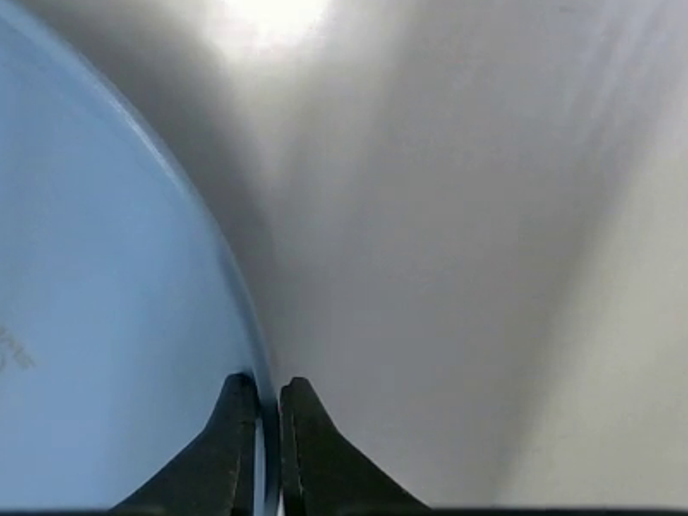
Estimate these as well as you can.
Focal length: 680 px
**Verify: point (381, 412) has smaller depth from the camera than point (218, 122).
A. Yes B. No**
B. No

**Estimate the distance from the camera to point (623, 23).
A. 26.3cm B. 12.9cm C. 18.4cm D. 37.5cm**
B. 12.9cm

**So how far away from us is point (464, 129) in this picture?
A. 6.7cm B. 3.3cm C. 13.8cm**
C. 13.8cm

**Estimate how far point (218, 122) lies from point (400, 235) in the physical scene.
A. 4.5cm B. 7.4cm**
A. 4.5cm

